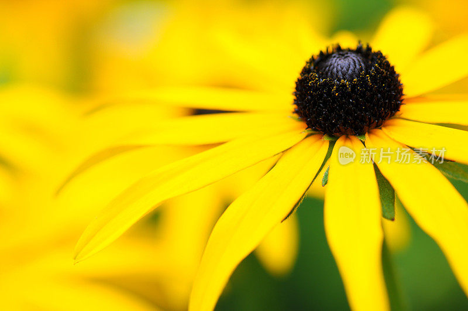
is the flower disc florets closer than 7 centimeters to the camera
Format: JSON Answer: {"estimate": false}
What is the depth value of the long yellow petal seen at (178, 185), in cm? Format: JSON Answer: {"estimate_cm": 10.0}
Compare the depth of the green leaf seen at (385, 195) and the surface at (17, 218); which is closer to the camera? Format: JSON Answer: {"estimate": "green leaf seen at (385, 195)"}
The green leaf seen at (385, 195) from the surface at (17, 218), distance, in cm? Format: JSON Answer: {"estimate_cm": 8.1}
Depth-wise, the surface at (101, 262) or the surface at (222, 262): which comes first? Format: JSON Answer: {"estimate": "surface at (222, 262)"}
